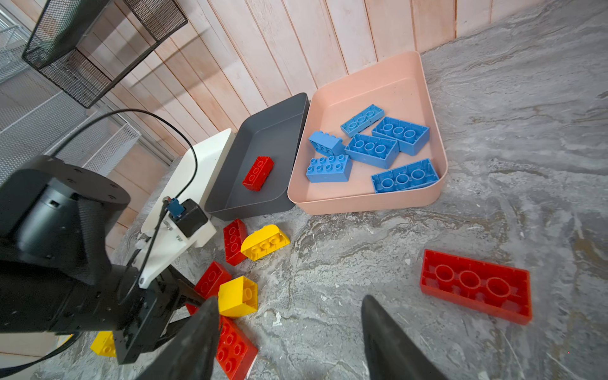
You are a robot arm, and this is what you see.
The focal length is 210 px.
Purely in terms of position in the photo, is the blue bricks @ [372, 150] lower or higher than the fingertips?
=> Higher
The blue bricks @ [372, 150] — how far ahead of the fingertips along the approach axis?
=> 21.6 centimetres
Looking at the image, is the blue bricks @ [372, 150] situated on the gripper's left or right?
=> Right
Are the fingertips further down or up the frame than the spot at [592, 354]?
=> Up
